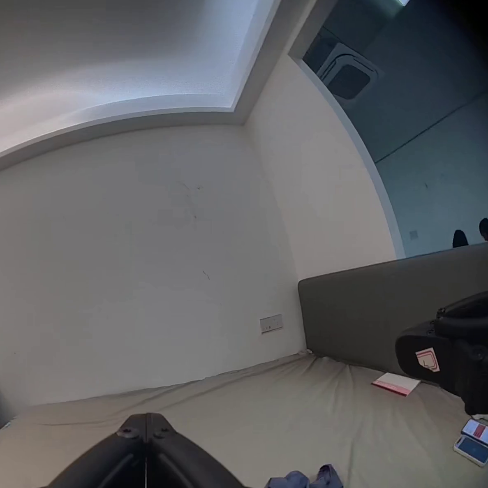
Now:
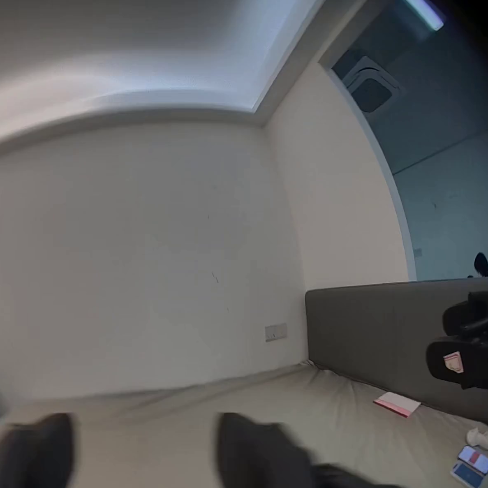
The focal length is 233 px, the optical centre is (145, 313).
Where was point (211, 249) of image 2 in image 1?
[200, 247]
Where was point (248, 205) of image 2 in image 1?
[233, 202]
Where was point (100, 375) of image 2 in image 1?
[100, 377]
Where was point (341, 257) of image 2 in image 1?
[328, 244]
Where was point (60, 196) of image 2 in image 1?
[51, 208]
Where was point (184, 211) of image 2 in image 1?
[171, 213]
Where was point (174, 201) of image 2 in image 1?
[160, 204]
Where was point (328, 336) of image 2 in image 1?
[323, 324]
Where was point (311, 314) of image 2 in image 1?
[305, 303]
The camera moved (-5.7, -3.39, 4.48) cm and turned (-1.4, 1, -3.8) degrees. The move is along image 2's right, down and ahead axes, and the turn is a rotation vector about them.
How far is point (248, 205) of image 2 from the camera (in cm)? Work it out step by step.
Match in image 1: (233, 202)
Lens distortion: too large to triangulate
Estimated depth: about 137.6 cm
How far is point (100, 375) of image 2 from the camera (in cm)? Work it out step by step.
Match in image 1: (100, 377)
Lens distortion: small
Without the rotation = (100, 377) rotated by (1.4, -1, 3.8) degrees = (92, 368)
Parallax in x = 92 - 100 = -8 px, too small to triangulate
Estimated depth: about 140.8 cm
